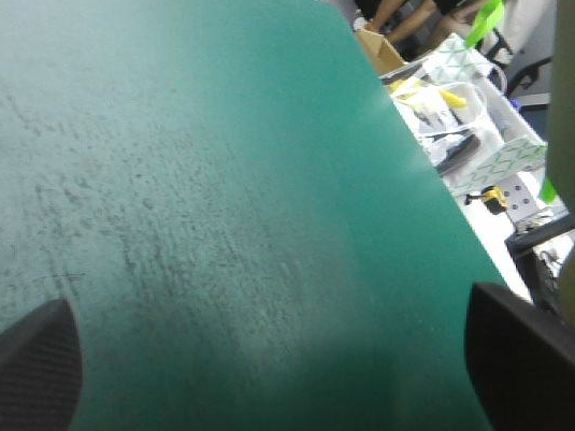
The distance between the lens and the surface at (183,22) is 540 mm.
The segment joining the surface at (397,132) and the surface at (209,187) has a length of 453 mm.
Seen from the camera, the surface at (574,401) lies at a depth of 87 mm.
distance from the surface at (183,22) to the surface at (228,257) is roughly 273 mm
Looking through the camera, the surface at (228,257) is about 412 mm away.
